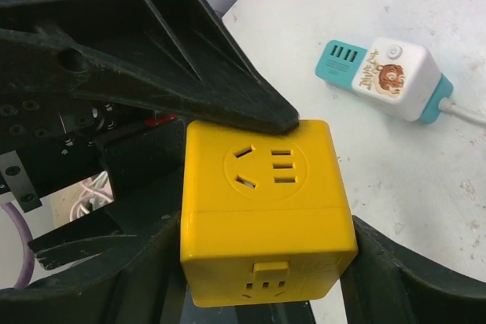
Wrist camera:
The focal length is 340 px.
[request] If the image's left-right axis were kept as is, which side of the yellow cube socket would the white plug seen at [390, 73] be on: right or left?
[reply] right
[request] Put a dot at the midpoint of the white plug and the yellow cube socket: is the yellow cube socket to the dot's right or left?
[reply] left
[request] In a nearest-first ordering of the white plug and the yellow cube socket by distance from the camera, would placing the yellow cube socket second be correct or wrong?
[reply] wrong
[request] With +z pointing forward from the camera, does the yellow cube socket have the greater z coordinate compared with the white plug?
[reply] no
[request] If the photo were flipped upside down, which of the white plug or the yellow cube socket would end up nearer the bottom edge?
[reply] the white plug
